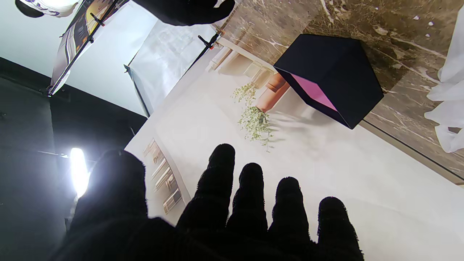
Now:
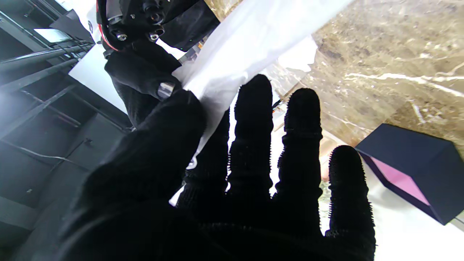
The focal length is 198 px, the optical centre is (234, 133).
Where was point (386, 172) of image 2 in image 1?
[308, 89]
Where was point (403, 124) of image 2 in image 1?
[317, 30]
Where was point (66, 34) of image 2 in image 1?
out of view
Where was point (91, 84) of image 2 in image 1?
out of view
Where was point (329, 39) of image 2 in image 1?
out of view
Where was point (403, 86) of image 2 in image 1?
out of view
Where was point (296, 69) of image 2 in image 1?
out of view
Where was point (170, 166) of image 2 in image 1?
on the gripper
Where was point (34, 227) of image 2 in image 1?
out of view
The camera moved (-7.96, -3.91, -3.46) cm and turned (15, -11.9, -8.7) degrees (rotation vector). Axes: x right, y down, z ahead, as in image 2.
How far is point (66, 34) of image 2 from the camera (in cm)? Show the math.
In image 1: out of view, so can't triangulate
Depth by eye ≈ 305.1 cm
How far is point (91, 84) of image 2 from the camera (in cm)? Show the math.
In image 1: out of view, so can't triangulate
Depth by eye ≈ 286.3 cm
